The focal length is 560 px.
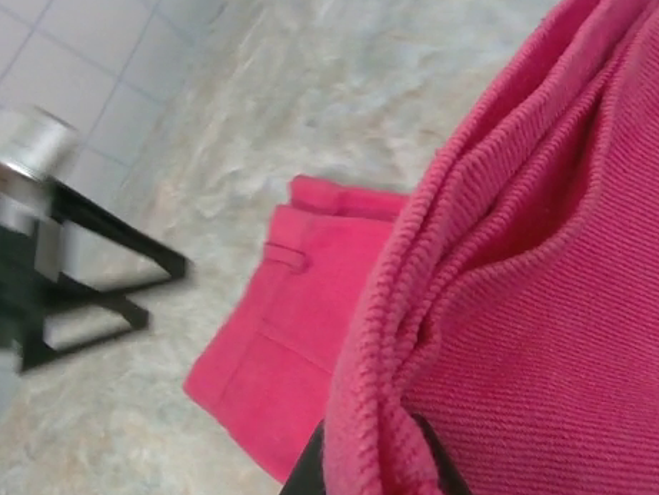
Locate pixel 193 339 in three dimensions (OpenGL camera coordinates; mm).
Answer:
(-116, -79, -489)

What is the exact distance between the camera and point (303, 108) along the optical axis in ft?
1.632

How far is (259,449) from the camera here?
39.8 centimetres

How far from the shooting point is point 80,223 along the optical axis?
0.270m

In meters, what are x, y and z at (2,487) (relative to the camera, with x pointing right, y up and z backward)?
(-0.325, -0.238, -0.574)

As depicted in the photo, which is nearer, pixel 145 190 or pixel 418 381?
pixel 418 381

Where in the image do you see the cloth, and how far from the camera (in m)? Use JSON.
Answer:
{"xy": [613, 253], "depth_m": 0.141}

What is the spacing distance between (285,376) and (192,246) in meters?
0.178

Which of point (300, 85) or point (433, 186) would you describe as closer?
point (433, 186)

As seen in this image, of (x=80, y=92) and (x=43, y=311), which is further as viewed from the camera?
(x=80, y=92)

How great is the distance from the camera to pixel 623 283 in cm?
14.2

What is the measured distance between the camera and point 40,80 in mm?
582

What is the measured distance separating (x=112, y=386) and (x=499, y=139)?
49.9 centimetres

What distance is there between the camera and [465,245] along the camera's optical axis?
11.5 centimetres

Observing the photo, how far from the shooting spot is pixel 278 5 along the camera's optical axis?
55.9cm

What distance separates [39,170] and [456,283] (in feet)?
0.896

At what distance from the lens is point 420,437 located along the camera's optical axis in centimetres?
8.1

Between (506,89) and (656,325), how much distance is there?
0.077 metres
